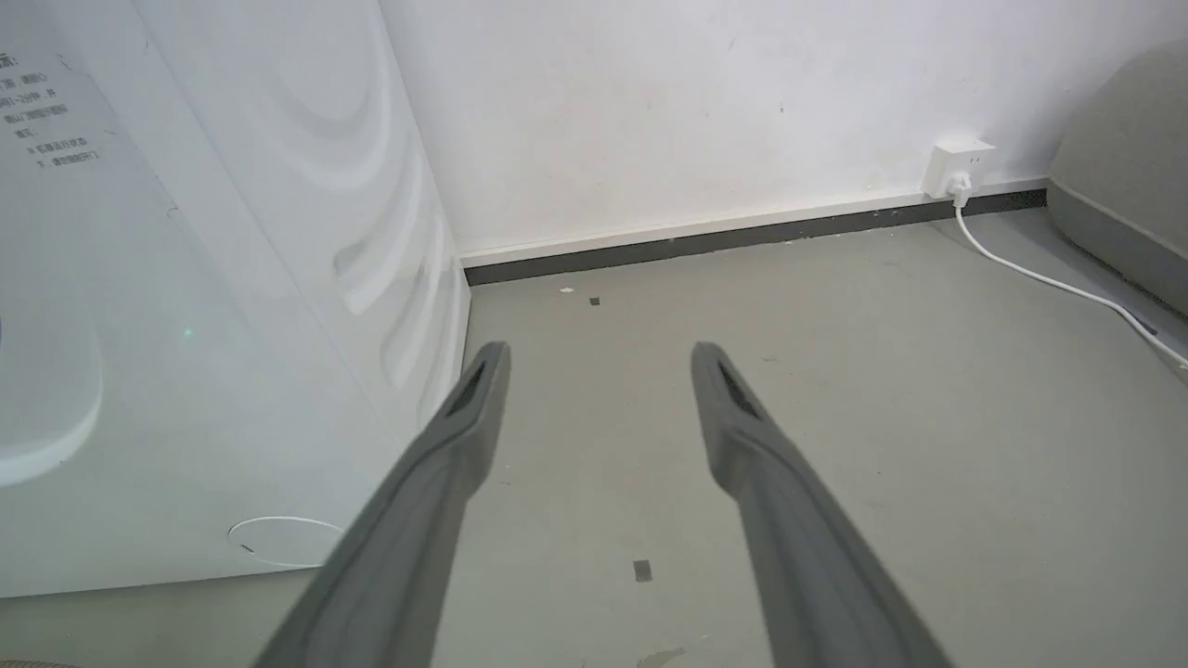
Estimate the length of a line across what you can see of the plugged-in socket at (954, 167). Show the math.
Physical span ≈ 9.9 cm
Opposite edges: (930, 159), (983, 177)
Span in pixels = sqrt((983 - 930)^2 + (177 - 159)^2) = 56 px
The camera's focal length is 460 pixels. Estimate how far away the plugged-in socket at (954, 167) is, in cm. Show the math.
Depth = focal length * physical span / span in pixels = 460 * 9.9 / 56 = 81.3 cm
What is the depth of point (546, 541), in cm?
50.2
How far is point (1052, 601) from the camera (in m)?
0.41
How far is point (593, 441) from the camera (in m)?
0.59
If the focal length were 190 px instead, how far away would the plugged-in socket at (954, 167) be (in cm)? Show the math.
Depth = focal length * physical span / span in pixels = 190 * 9.9 / 56 = 33.6 cm
